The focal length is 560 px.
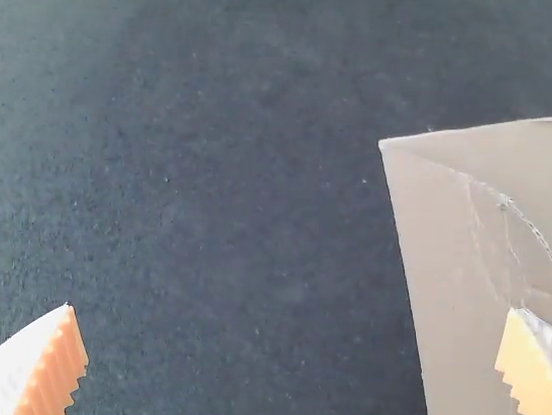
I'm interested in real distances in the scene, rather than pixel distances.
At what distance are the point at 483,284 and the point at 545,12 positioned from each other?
1.159ft

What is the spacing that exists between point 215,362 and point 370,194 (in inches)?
5.24

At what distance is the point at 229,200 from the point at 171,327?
82 mm

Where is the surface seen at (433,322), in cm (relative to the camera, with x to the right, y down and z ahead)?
(5.2, 3.8, 17.4)

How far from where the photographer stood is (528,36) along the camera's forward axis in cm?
39.7

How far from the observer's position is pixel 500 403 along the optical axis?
173 millimetres

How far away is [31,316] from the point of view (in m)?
0.29

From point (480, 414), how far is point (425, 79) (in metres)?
0.26

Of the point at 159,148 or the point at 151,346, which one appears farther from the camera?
the point at 159,148

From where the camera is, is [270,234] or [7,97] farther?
[7,97]

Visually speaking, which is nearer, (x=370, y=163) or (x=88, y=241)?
(x=88, y=241)

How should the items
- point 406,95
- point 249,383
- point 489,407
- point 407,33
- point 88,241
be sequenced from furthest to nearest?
point 407,33
point 406,95
point 88,241
point 249,383
point 489,407

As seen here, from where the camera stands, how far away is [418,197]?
0.607 ft

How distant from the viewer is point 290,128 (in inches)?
13.62

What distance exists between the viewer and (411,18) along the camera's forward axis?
0.40m

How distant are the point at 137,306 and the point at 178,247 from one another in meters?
0.04

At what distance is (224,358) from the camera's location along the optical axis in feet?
0.92

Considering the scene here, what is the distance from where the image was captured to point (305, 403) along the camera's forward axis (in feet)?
0.89

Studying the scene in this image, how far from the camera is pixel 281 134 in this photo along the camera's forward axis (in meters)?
0.34

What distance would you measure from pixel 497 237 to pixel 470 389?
0.06m

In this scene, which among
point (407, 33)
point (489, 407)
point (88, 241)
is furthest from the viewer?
point (407, 33)

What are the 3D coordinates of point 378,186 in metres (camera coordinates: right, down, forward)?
(0.061, -0.013, 0.329)

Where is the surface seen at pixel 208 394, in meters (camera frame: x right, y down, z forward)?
(-0.036, 0.096, 0.273)
